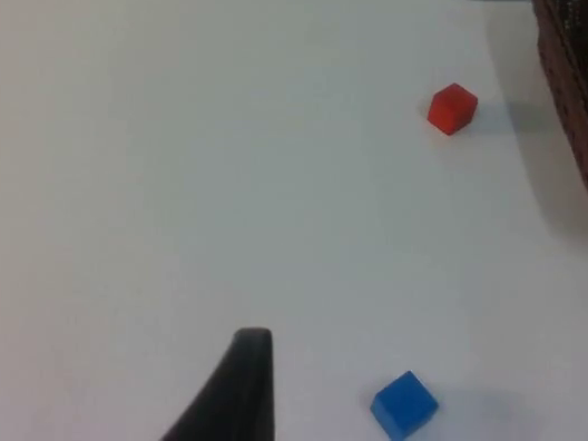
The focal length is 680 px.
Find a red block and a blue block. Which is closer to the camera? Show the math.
Red block: pixel (450, 109), depth ≈ 57.4 cm
Blue block: pixel (403, 404), depth ≈ 42.3 cm
Compare the depths: 42.3 < 57.4
Closer: blue block
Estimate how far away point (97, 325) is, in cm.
47.2
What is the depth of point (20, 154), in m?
0.561
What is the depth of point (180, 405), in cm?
44.1
